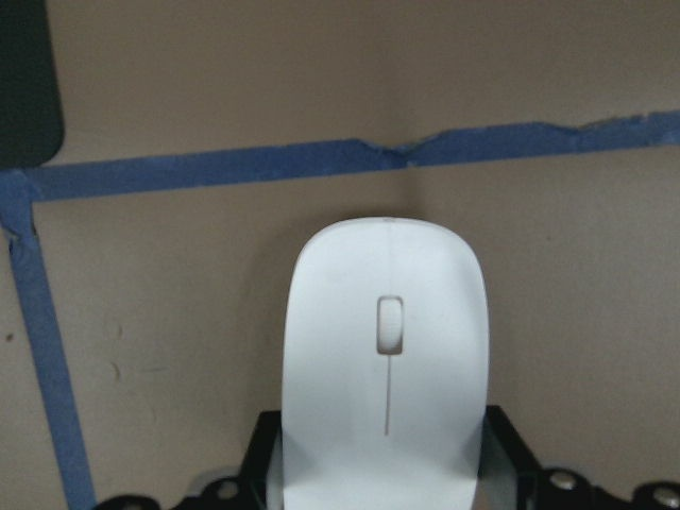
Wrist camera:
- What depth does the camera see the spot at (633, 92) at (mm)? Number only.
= 142
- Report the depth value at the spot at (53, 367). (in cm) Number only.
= 15
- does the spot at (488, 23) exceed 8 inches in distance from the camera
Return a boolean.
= False
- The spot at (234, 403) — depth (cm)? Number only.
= 16
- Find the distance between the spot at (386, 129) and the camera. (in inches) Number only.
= 6
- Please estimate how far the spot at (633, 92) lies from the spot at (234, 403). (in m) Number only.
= 0.15
